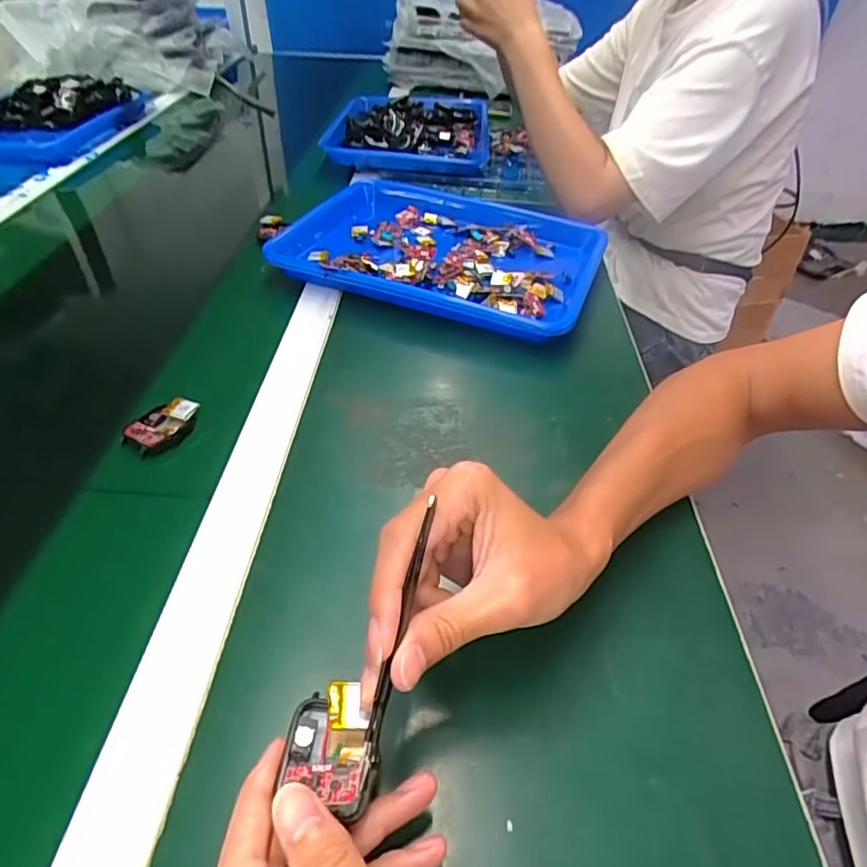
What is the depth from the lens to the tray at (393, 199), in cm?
65.5
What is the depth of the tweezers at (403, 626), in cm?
23.3
